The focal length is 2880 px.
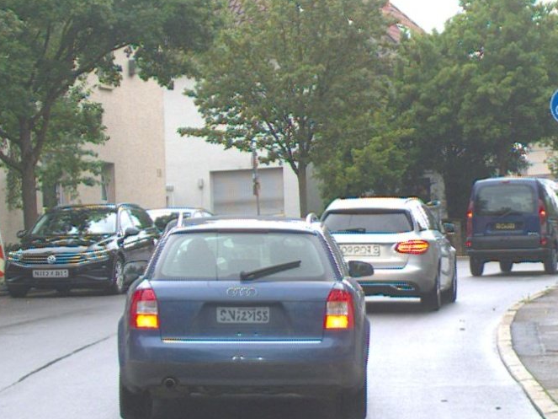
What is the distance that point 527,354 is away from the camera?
2681 cm

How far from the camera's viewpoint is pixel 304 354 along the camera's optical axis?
18889mm

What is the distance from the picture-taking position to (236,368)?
743 inches

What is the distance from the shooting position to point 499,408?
828 inches

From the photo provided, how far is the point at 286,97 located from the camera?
66.3 meters

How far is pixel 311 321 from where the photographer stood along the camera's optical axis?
18892mm

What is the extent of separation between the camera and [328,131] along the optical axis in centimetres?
6746

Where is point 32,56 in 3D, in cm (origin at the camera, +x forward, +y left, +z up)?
(4967, 423, 260)

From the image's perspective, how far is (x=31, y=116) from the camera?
55638mm

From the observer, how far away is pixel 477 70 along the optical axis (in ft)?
253
